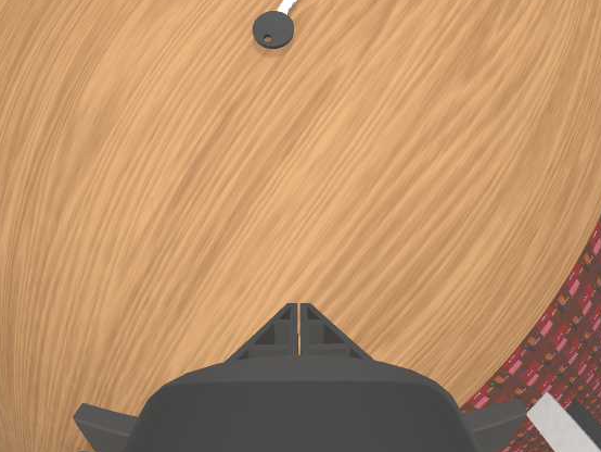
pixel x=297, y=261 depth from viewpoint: 14.8 cm
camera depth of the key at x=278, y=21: 11.9 cm
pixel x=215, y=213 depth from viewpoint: 14.2 cm
